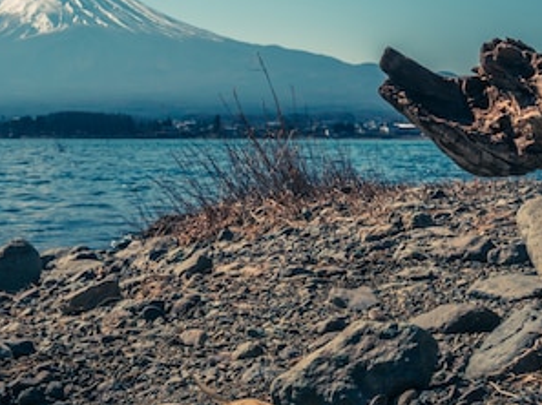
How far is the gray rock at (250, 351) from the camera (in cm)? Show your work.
Opposite edges: (231, 355), (264, 347)
True size: about 18.5 cm
Size in pixels = sqrt((264 - 231)^2 + (355 - 347)^2) = 34 px
Focal length: about 840 px
Distance from the camera = focal length * true size / size in pixels = 840 * 18.5 / 34 = 457.1 cm
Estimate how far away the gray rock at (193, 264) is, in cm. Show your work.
Opposite edges: (174, 270), (213, 264)
True size: about 33.0 cm
Size in pixels = sqrt((213 - 174)^2 + (270 - 264)^2) = 39 px
Distance from the camera = focal length * true size / size in pixels = 840 * 33.0 / 39 = 710.8 cm
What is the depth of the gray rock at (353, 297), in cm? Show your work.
Opposite edges: (328, 300), (378, 297)
True size: about 31.0 cm
Size in pixels = sqrt((378 - 328)^2 + (300 - 297)^2) = 50 px
Distance from the camera = focal length * true size / size in pixels = 840 * 31.0 / 50 = 520.8 cm
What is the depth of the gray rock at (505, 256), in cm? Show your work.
Opposite edges: (487, 258), (527, 253)
True size: about 26.2 cm
Size in pixels = sqrt((527 - 487)^2 + (258 - 253)^2) = 40 px
Distance from the camera = focal length * true size / size in pixels = 840 * 26.2 / 40 = 550.2 cm
